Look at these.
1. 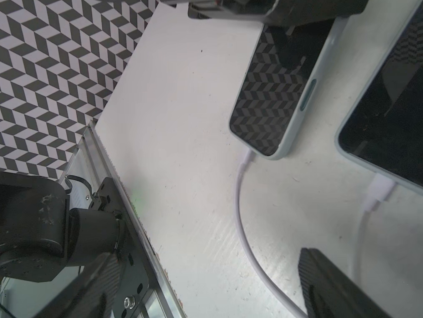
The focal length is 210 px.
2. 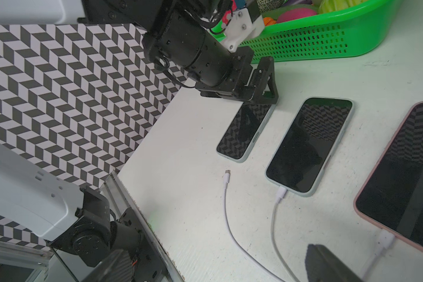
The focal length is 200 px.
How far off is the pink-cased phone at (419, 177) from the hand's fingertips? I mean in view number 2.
9.6 inches

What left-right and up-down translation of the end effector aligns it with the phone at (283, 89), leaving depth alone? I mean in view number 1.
right: 3.1 inches; up: 1.7 inches

